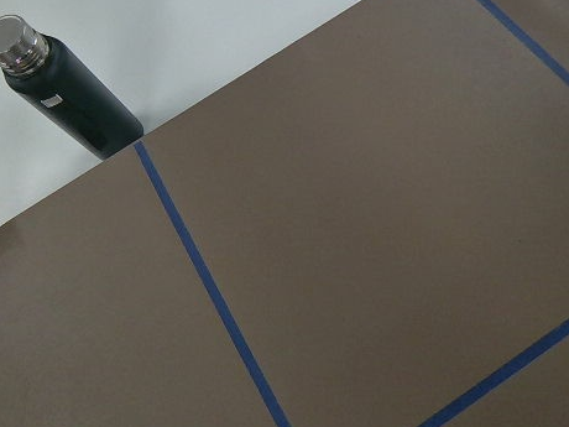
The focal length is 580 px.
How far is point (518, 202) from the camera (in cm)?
53.0
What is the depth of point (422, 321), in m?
0.50
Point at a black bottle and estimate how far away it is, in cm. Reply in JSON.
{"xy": [40, 67], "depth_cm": 58.4}
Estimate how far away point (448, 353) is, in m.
0.49
